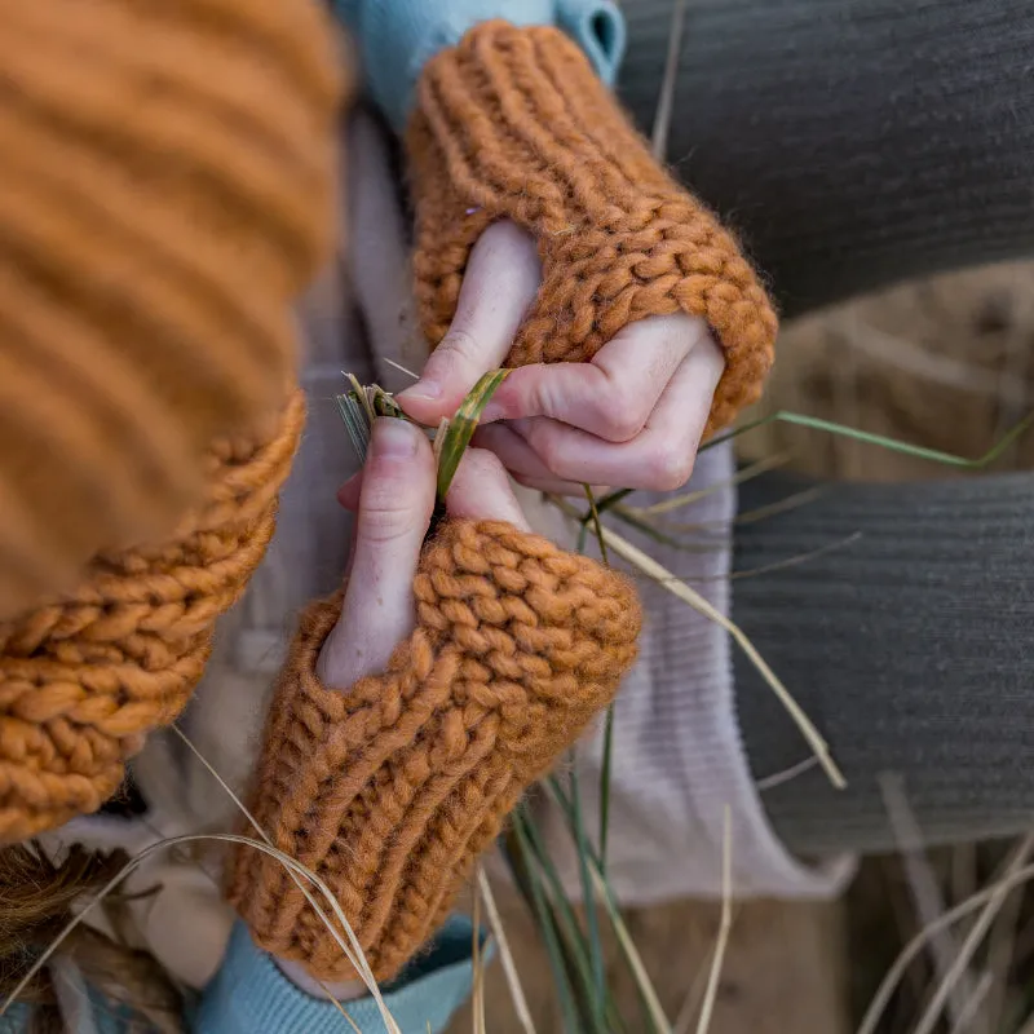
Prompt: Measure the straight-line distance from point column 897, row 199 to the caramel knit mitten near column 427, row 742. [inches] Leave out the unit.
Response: 9.8

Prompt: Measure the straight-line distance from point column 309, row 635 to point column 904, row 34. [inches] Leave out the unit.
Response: 10.8

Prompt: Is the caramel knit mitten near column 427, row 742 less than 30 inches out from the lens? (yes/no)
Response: Yes.

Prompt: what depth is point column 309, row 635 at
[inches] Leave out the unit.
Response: 16.0

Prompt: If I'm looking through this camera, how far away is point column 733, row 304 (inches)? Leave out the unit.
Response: 16.2

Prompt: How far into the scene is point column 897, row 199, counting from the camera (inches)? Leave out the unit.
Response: 19.9

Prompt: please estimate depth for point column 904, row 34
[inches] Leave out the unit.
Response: 19.4

